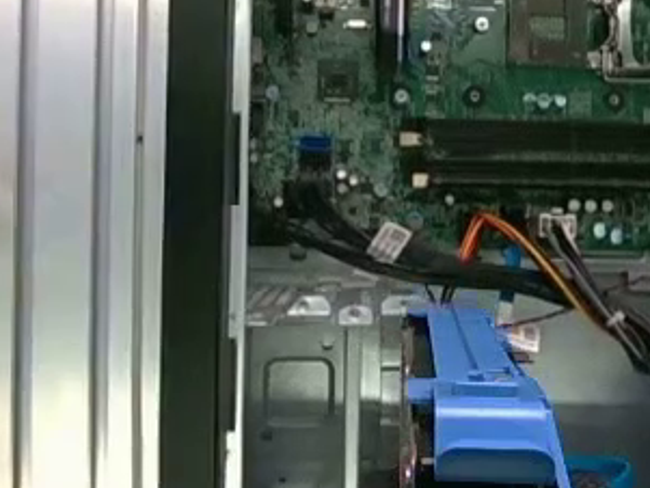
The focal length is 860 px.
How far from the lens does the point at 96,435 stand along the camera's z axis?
0.473 metres

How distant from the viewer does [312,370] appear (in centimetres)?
46.2

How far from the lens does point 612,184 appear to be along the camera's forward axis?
0.432 metres

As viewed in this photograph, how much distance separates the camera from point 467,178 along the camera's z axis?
16.92 inches

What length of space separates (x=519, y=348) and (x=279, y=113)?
0.169m

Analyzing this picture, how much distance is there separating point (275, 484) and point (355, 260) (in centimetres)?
14.5

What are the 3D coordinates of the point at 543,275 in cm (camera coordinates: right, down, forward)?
(10.3, 1.5, 39.8)

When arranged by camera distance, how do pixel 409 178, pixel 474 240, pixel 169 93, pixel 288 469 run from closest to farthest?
1. pixel 169 93
2. pixel 474 240
3. pixel 409 178
4. pixel 288 469

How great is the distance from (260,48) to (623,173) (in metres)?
0.199

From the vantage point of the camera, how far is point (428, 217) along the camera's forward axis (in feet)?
1.445

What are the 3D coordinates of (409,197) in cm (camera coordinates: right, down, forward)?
(4.4, -2.4, 44.2)

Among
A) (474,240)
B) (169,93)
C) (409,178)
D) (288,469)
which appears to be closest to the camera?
(169,93)

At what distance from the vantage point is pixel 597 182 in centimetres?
43.2

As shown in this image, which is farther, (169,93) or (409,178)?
(409,178)

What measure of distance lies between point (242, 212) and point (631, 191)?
0.232 m

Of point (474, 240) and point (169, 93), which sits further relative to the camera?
point (474, 240)

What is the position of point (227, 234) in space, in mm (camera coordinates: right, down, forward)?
(-32, -4, 295)

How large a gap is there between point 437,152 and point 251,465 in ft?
0.623

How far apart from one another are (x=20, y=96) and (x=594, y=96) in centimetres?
30.5

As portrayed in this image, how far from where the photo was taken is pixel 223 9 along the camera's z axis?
11.33 inches

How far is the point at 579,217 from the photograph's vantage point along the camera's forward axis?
436mm

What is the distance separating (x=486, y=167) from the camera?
43.2 centimetres
